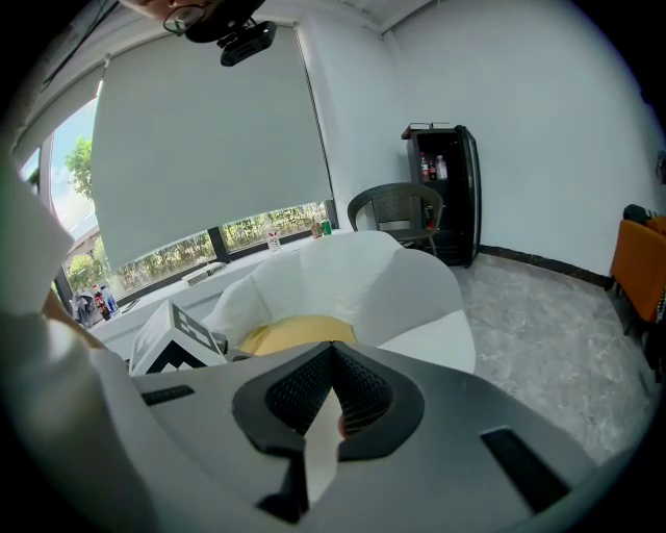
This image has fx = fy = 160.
From the viewpoint of this photo, the spot at pixel <460, 281> is 910 mm away.
Measured in 3D, the distance from the spot at pixel <460, 281> to the spot at pixel <279, 287> is 1153 mm.
The spot at pixel <279, 287> sits 664 mm from the camera.
Of the spot at pixel <282, 135> and the spot at pixel <282, 343>, the one in front from the camera's view is the spot at pixel <282, 343>.
Seen from the camera, the spot at pixel <304, 233> lies at a depth of 1237 mm.
